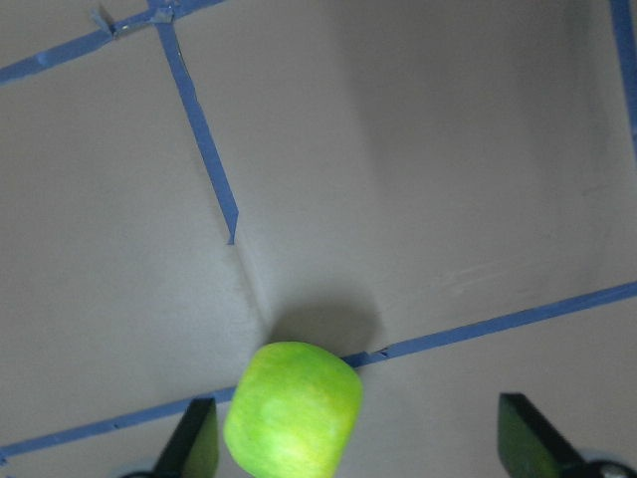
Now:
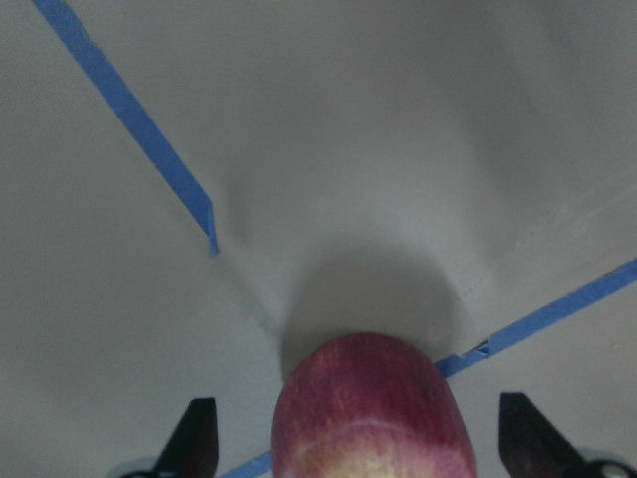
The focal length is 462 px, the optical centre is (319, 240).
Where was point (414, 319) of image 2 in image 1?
[345, 321]
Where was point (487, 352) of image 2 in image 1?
[386, 355]
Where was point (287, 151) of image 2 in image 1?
[293, 195]
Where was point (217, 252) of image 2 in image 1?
[233, 245]
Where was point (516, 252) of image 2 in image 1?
[417, 295]
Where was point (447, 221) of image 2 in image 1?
[379, 264]
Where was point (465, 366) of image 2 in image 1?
[370, 362]
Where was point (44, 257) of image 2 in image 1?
[123, 218]
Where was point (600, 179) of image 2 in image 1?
[477, 263]
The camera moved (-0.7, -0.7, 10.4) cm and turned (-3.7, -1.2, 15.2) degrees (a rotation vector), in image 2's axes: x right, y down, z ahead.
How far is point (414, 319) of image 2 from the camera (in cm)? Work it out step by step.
Same point in image 1: (345, 321)
Lens distortion: small
Without the rotation = (345, 321) rotated by (3.7, 1.2, -15.2) degrees = (371, 280)
Parallax in x = 371 - 414 = -43 px
Pixels from centre = 371 - 319 = 52 px
Depth = (focal length * move right - pixels from centre * move ahead) / parallax = (462 * (-0.7) - 52 * 10.4) / (-43) = (-323.4 - 540.8) / (-43) = -864.2 / (-43) = 20.1 cm
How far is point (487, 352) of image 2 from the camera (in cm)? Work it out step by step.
Same point in image 1: (386, 355)
Lens distortion: small
Without the rotation = (386, 355) rotated by (3.7, 1.2, -15.2) degrees = (419, 302)
Parallax in x = 419 - 487 = -68 px
Pixels from centre = 419 - 319 = 100 px
Depth = (focal length * move right - pixels from centre * move ahead) / parallax = (462 * (-0.7) - 100 * 10.4) / (-68) = (-323.4 - 1040) / (-68) = -1363.4 / (-68) = 20.1 cm
